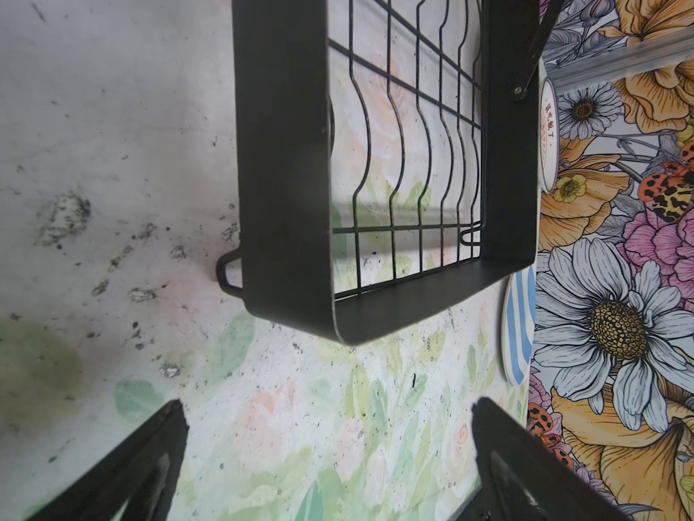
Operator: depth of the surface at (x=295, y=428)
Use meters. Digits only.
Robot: 0.171
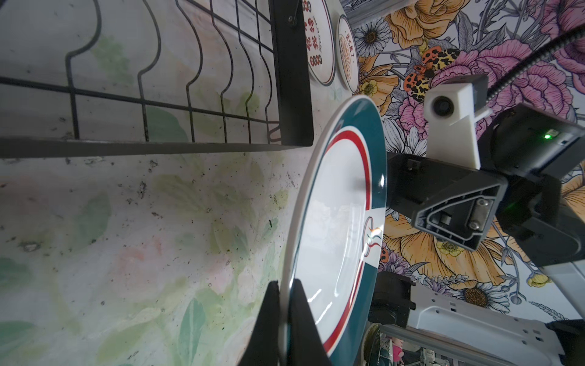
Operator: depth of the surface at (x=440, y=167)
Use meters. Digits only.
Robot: 0.217
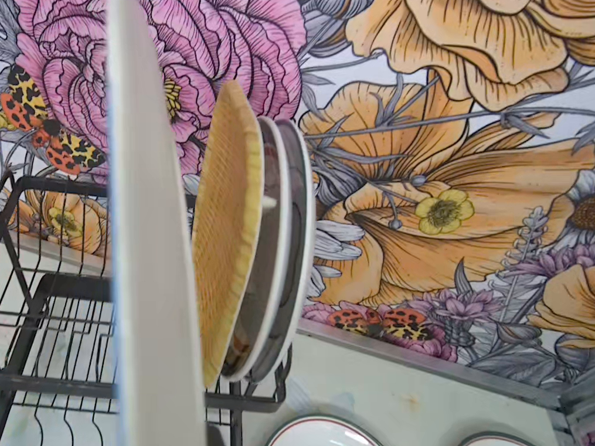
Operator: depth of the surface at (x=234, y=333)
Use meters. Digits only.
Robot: 0.250
